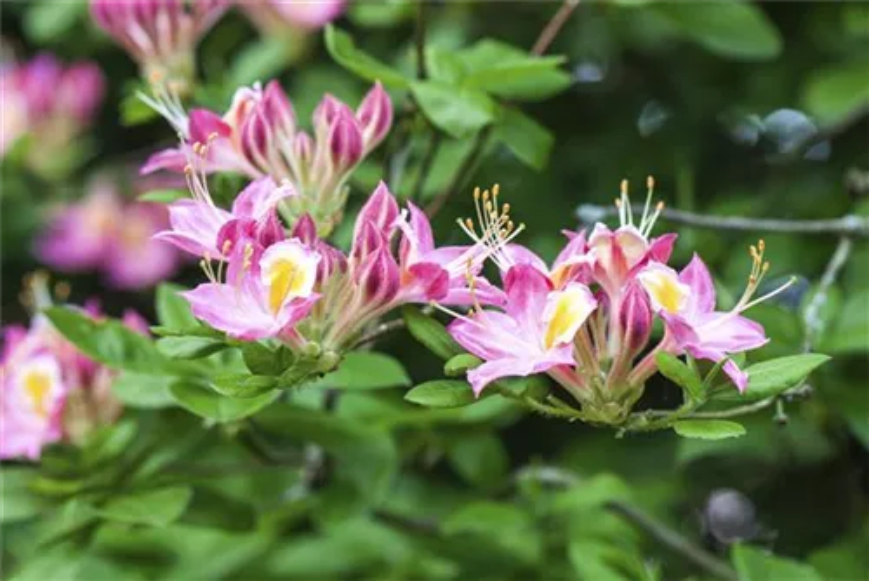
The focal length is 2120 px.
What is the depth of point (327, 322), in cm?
55.9
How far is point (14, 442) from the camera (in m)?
0.661
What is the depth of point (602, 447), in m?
0.847
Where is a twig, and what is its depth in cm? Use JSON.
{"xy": [824, 291], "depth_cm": 67.4}
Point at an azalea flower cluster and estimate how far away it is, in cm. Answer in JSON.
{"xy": [602, 312], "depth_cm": 54.9}
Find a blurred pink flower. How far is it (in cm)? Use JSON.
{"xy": [110, 239], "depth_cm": 103.7}
